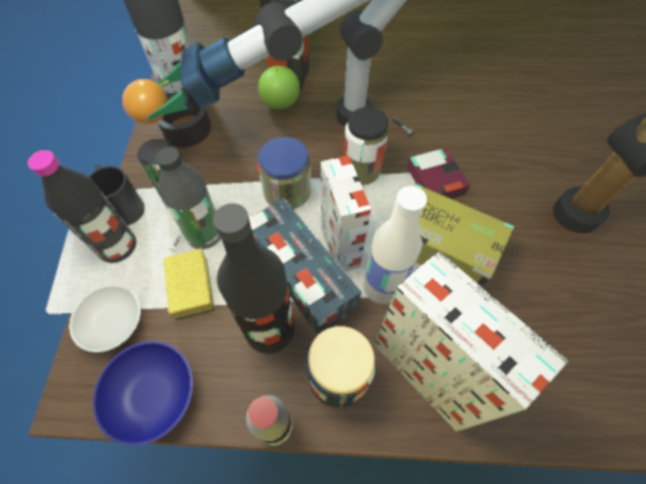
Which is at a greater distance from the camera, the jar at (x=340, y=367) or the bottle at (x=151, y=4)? The bottle
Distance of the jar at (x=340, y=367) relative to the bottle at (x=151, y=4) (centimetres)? Around 63.5 cm
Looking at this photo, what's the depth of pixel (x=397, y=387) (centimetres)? Around 56.4 cm
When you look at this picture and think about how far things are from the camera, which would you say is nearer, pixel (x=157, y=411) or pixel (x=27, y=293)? Pixel (x=157, y=411)
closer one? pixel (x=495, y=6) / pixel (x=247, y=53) Pixel (x=247, y=53)
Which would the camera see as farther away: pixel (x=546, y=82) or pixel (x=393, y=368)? Pixel (x=546, y=82)
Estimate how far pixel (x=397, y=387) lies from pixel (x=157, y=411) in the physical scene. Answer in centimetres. Around 32.9 cm
